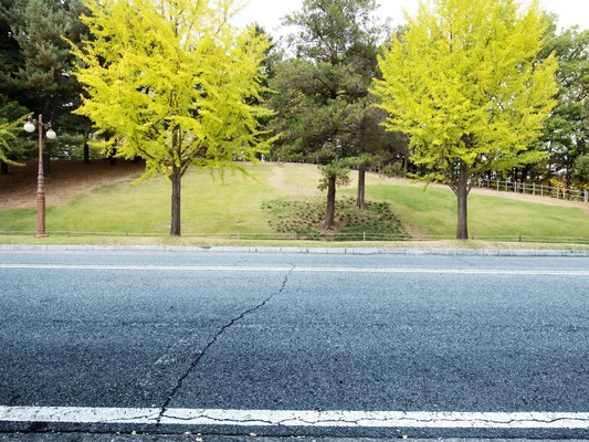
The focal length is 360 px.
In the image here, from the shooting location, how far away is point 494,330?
3.36m

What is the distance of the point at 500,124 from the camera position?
12.3 metres

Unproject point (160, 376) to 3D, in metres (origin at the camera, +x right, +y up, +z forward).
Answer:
(-0.91, -1.05, 2.50)

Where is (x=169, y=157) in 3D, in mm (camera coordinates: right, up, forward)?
(-4922, 2509, 14533)

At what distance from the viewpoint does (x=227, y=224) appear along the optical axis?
71.4ft

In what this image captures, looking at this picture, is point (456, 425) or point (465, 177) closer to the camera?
point (456, 425)

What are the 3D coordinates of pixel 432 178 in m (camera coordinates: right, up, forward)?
(5.77, 1.78, 15.07)

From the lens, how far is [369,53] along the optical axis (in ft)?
63.7

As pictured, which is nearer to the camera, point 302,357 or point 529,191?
point 302,357

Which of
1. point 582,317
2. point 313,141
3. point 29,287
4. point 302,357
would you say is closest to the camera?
point 302,357

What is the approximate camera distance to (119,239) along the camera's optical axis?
11.9m

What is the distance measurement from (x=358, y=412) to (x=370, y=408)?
0.29ft

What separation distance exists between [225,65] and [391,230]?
13.7 m

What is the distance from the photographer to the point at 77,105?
29573 mm

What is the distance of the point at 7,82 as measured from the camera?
1029 inches

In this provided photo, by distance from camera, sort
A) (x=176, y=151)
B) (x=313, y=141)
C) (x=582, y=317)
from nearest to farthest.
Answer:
1. (x=582, y=317)
2. (x=176, y=151)
3. (x=313, y=141)

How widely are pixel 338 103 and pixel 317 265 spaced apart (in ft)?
42.8

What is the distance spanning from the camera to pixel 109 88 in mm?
12132

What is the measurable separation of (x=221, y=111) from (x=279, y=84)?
6.01 meters

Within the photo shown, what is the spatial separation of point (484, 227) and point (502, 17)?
46.1 feet

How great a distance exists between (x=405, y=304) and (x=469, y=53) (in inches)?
475

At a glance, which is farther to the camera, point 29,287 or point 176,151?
point 176,151

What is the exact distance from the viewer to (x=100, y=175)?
33092mm
